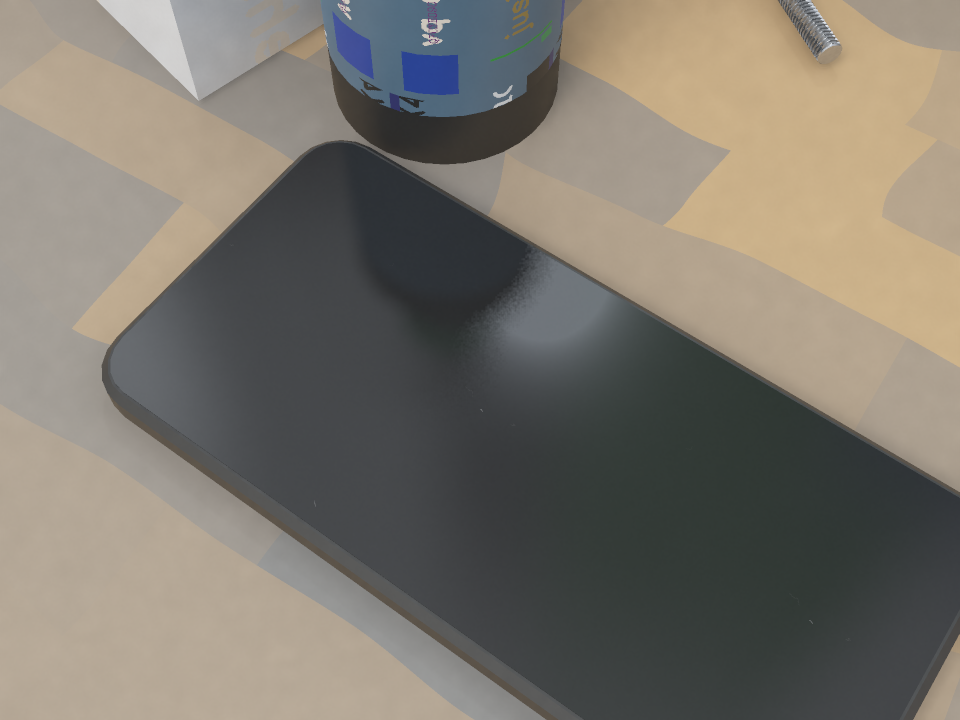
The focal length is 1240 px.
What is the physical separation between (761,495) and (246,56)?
0.471 ft

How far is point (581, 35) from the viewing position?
27.7 cm

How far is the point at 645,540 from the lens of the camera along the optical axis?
20.9 cm

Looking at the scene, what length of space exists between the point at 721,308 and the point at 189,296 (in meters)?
0.102

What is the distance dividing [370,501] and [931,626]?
0.095 meters

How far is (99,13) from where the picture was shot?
28.0 cm

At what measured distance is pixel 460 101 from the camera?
0.242m

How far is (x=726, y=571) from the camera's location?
0.676 feet

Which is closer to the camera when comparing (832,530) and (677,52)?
(832,530)

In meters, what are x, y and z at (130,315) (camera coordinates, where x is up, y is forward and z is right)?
(0.009, 0.241, -0.068)

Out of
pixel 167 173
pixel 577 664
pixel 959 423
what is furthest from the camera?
pixel 167 173

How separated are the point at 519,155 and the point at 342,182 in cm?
3.9

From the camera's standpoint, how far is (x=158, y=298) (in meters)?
0.233

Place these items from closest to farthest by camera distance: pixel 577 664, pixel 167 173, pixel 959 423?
1. pixel 577 664
2. pixel 959 423
3. pixel 167 173

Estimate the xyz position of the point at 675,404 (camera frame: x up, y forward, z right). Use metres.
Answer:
(-0.008, 0.222, 0.035)

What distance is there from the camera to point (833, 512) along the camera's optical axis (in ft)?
0.694

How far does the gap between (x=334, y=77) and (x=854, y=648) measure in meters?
0.151

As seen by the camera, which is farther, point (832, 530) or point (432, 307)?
point (432, 307)

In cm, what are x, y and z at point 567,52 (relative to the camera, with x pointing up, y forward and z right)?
(6.8, 27.5, 1.9)

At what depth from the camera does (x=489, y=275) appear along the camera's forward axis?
0.235 meters

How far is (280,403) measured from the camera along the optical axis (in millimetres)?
222

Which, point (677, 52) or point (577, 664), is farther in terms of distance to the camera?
point (677, 52)
